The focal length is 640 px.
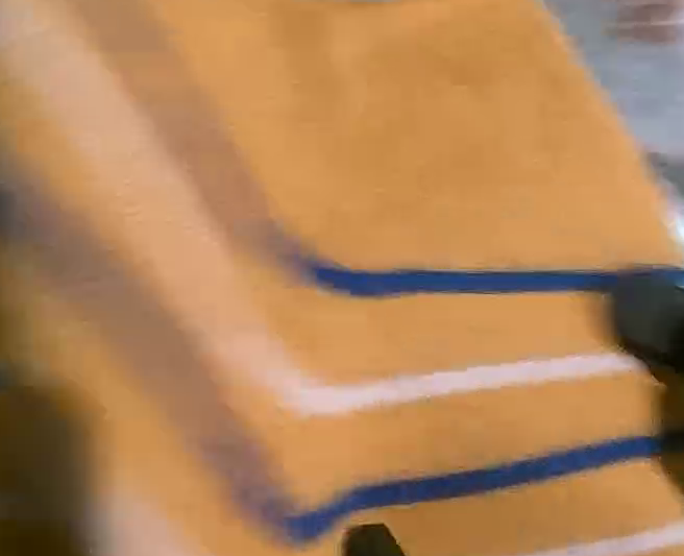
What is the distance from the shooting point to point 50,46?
0.348ft

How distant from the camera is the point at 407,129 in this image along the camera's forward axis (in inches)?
6.49

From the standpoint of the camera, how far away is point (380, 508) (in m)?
0.123

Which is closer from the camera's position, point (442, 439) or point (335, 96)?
point (442, 439)

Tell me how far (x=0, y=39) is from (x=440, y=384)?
113 mm

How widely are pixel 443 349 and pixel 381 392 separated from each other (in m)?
0.019

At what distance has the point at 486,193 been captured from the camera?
163mm

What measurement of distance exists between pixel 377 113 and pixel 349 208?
0.111ft

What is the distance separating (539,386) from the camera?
0.473ft

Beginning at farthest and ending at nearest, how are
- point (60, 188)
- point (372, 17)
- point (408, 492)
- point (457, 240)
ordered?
point (372, 17), point (457, 240), point (408, 492), point (60, 188)

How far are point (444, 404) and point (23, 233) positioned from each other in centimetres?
9.1

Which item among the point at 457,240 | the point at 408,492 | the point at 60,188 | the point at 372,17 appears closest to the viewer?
the point at 60,188

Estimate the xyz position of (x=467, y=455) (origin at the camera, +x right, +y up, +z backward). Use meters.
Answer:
(0.028, -0.037, -0.133)

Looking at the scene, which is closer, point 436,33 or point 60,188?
point 60,188

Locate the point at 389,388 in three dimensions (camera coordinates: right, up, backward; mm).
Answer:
(10, -22, -132)

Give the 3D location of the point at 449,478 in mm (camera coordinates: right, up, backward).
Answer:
(24, -41, -131)

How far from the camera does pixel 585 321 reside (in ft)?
0.511

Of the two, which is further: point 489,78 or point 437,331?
point 489,78

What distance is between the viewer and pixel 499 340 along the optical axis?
14.6 centimetres

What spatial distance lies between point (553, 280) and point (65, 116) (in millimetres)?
119

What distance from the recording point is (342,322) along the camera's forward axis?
0.130m

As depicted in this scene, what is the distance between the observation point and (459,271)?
0.150 m

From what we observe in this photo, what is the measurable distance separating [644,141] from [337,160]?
0.395 meters
